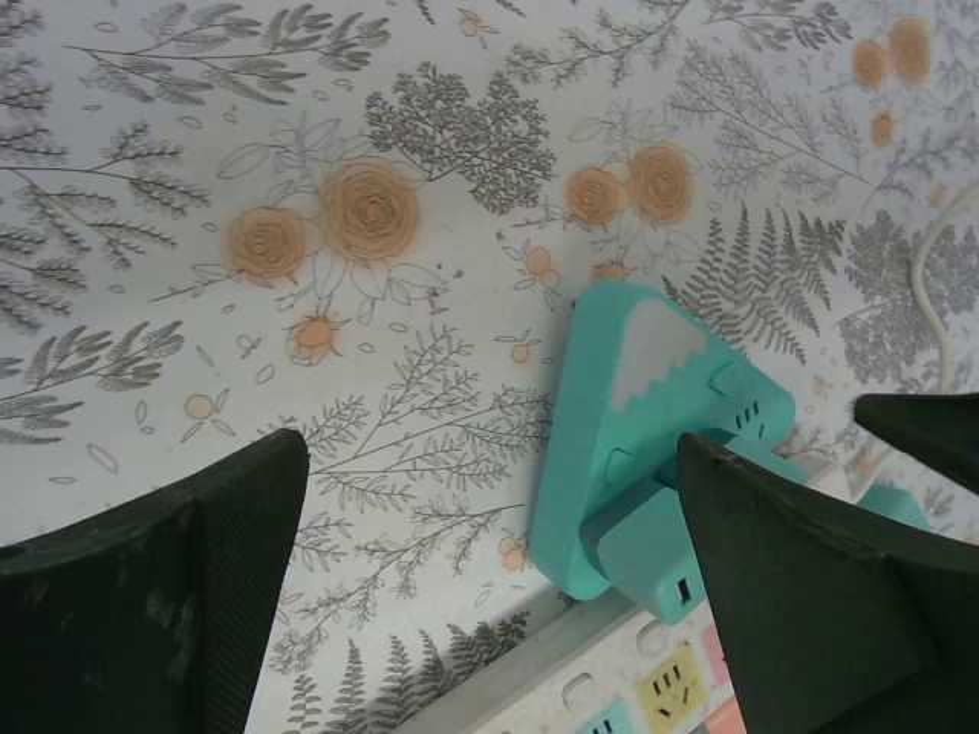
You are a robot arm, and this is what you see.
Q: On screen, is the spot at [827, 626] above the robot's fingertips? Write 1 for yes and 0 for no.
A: 0
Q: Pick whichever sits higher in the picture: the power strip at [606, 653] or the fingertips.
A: the fingertips
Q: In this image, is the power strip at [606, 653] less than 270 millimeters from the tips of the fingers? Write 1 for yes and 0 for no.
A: 1
